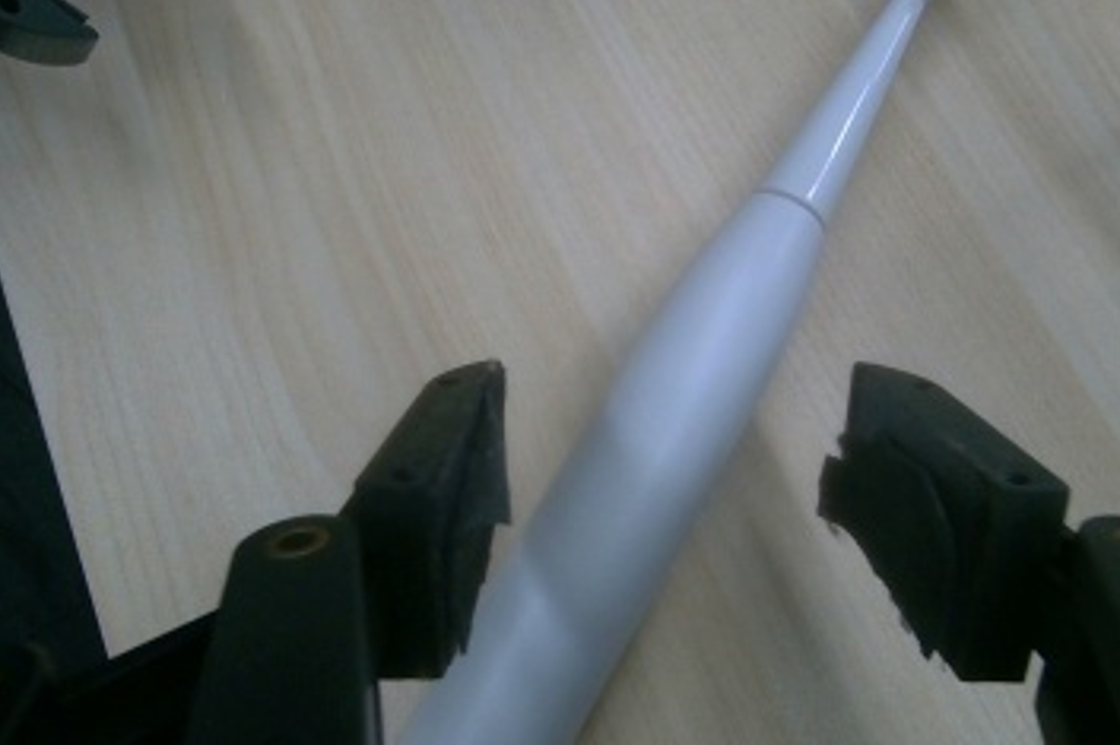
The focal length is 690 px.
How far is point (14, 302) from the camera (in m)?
0.148
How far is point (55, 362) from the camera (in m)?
0.145
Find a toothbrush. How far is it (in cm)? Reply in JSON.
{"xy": [569, 597], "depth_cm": 11.1}
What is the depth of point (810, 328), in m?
0.139
